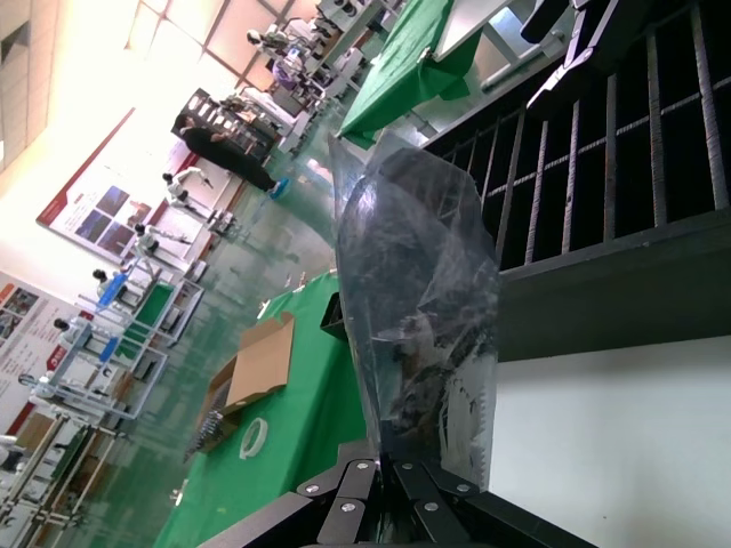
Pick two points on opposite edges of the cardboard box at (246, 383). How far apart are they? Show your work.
Physical size ≈ 44.0 cm
Endpoints: (201, 451), (293, 316)
Apparent size = √((293 − 201)² + (451 − 316)²) = 163 px
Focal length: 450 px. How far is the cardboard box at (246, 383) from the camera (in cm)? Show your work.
Distance = focal length × physical size ÷ apparent size = 450 × 44.0 ÷ 163 = 121.5 cm
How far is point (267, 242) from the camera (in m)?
5.23
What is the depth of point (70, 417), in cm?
541.9
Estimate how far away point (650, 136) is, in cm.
38.2
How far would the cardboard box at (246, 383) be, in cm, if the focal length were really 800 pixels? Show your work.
Distance = focal length × physical size ÷ apparent size = 800 × 44.0 ÷ 163 = 216.0 cm
